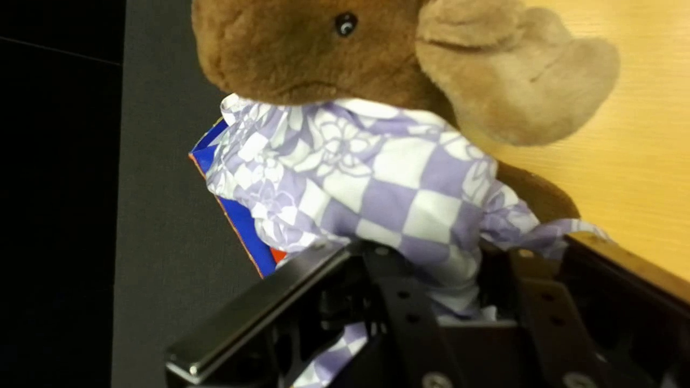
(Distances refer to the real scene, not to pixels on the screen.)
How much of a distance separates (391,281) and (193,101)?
160.7 cm

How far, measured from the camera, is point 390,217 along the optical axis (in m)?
0.124

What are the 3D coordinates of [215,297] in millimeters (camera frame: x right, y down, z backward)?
(-521, 403, -1571)

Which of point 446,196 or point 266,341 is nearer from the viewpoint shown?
point 266,341

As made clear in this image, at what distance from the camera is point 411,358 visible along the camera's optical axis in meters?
0.077

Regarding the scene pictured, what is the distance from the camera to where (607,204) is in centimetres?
40.0

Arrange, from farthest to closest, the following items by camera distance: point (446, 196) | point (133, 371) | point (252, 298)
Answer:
point (133, 371)
point (446, 196)
point (252, 298)

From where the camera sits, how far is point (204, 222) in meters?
1.562

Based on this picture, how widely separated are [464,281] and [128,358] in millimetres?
2128

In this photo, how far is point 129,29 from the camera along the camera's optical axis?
5.419 feet

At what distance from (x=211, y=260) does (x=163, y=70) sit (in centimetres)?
78.5

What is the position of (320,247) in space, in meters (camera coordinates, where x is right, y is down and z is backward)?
(-0.009, 0.017, -0.127)

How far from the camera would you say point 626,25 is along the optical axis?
1.255 feet

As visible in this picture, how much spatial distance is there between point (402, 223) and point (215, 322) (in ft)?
0.199

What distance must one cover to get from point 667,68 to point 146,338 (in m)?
1.986

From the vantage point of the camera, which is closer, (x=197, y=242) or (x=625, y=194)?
(x=625, y=194)

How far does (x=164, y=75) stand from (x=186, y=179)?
1.399ft

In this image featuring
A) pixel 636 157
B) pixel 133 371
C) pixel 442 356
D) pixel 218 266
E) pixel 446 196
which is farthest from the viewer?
pixel 133 371

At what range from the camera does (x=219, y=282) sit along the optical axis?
155.7cm

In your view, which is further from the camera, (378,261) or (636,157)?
(636,157)

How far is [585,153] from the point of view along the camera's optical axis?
405 millimetres

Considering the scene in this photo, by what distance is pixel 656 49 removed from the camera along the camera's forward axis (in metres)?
0.373

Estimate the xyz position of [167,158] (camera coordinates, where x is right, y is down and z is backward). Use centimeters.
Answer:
(-73.2, -15.4, -161.6)
